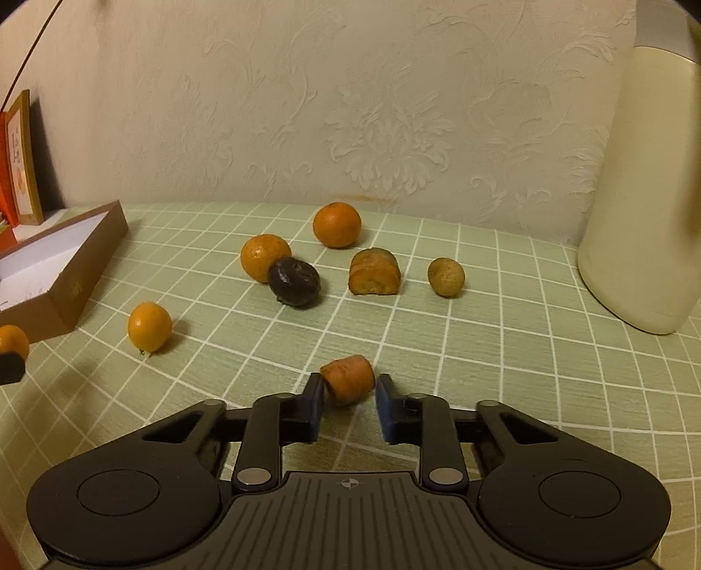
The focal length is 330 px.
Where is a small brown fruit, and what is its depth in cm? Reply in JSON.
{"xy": [446, 276], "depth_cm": 21.9}
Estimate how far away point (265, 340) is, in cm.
21.0
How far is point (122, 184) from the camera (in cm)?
46.3
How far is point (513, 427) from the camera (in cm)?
7.6
